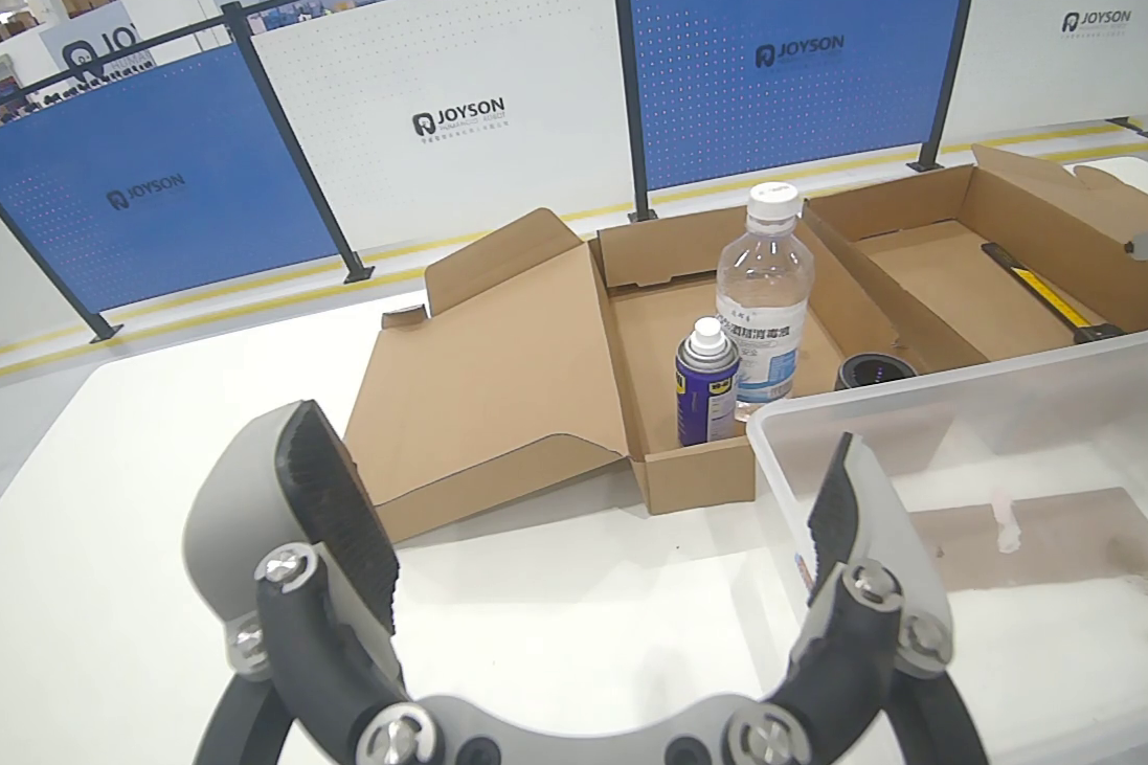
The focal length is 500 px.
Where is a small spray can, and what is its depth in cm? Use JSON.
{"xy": [706, 357], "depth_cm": 33.2}
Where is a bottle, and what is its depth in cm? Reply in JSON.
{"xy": [767, 269], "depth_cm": 31.8}
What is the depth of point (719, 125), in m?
2.280
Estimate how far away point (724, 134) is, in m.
2.308
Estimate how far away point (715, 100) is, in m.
2.205
